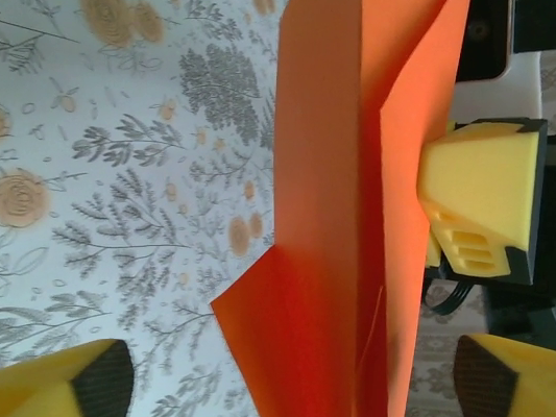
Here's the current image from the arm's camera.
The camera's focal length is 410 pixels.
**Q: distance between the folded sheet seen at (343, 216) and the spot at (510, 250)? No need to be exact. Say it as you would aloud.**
two inches

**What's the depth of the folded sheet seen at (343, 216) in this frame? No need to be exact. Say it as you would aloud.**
four inches

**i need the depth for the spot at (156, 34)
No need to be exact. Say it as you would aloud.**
twelve inches

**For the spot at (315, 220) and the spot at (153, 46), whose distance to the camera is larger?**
the spot at (153, 46)

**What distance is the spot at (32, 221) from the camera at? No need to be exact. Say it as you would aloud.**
eight inches

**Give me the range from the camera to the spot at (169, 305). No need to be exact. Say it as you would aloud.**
twelve inches

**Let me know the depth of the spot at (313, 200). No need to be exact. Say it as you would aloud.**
five inches

